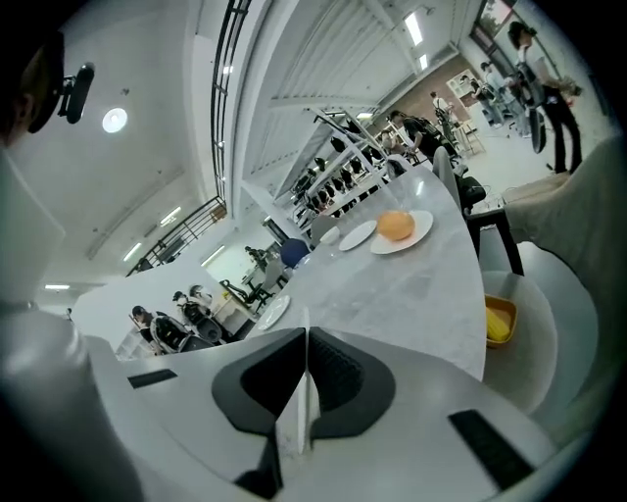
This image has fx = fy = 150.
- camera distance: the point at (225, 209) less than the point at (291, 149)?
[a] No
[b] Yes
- [a]
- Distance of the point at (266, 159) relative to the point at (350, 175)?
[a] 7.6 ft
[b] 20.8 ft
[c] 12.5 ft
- [a]
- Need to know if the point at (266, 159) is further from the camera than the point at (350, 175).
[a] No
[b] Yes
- [b]
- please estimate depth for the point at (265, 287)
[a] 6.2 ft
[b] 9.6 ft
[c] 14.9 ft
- [a]
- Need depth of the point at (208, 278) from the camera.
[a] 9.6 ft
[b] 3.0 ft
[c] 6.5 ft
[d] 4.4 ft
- [a]
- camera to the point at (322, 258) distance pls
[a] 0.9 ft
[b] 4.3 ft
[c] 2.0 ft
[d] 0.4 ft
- [c]
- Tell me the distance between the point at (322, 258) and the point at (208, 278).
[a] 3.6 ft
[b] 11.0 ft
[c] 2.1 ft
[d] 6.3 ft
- [b]
